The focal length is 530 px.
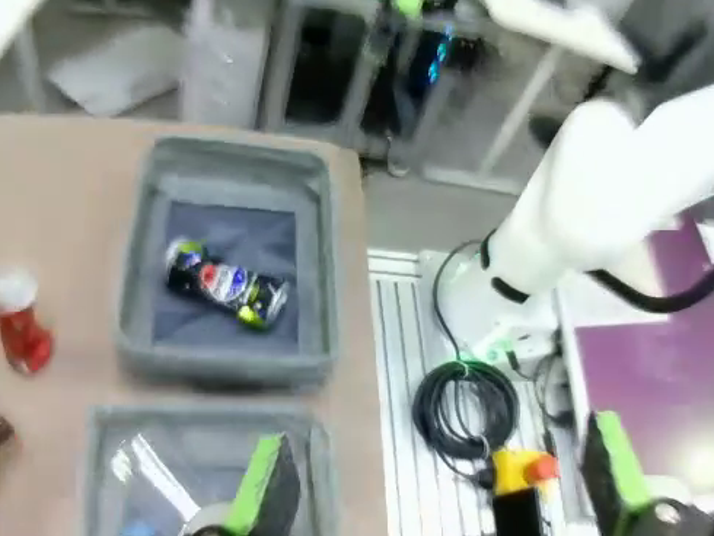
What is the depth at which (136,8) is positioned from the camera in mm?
2301

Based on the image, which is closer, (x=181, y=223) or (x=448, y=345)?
(x=181, y=223)

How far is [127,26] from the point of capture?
2192 mm

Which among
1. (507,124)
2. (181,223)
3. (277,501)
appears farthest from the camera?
(507,124)

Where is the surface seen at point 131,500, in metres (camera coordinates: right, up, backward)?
(-0.214, -0.219, -0.436)

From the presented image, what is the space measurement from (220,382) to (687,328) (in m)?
0.779

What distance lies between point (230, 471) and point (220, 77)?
1499 millimetres

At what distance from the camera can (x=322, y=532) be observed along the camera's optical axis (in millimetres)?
422

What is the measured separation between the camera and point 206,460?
47.8cm

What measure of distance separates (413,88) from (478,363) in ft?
5.269

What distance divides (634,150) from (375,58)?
4.001 ft

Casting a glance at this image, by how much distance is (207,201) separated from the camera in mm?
640

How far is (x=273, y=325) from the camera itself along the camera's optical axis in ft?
1.896

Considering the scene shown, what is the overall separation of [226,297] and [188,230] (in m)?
0.127

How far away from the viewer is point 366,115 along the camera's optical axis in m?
1.952

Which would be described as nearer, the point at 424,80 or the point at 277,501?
the point at 277,501

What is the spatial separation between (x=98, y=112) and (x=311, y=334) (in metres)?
1.602

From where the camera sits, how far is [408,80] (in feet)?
7.026

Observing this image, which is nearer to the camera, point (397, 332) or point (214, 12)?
point (397, 332)

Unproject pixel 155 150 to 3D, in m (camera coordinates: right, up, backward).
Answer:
(-0.239, 0.142, -0.588)

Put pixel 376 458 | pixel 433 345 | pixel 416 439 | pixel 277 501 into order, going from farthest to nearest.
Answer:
1. pixel 433 345
2. pixel 416 439
3. pixel 376 458
4. pixel 277 501

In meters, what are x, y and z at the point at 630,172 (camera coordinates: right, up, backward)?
(0.276, 0.099, -0.481)

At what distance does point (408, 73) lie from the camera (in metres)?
2.153
